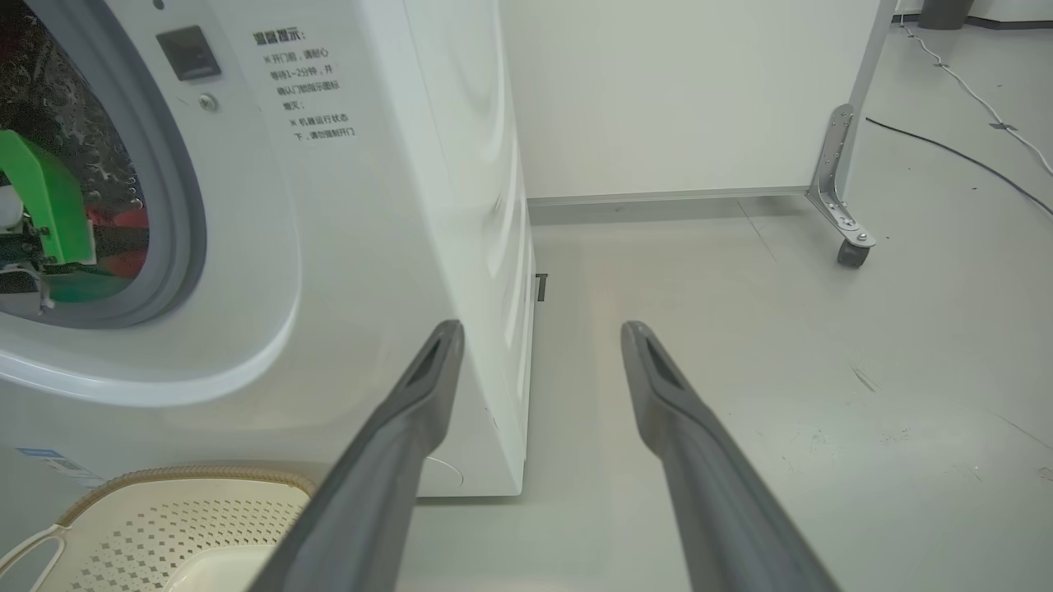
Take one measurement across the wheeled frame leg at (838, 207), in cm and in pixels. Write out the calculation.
Physical span ≈ 24.6 cm
Opposite edges: (826, 133), (849, 266)
Span in the image = √((849 - 826)² + (266 - 133)²) = 135 px
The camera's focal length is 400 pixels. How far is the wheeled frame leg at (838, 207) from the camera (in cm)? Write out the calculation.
Distance = focal length · physical span / span in the image = 400 · 24.6 / 135 = 72.9 cm
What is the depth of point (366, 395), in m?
0.319
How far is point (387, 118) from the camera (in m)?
0.184
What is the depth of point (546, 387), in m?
0.582
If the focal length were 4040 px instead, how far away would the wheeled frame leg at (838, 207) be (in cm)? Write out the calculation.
Distance = focal length · physical span / span in the image = 4040 · 24.6 / 135 = 736.2 cm
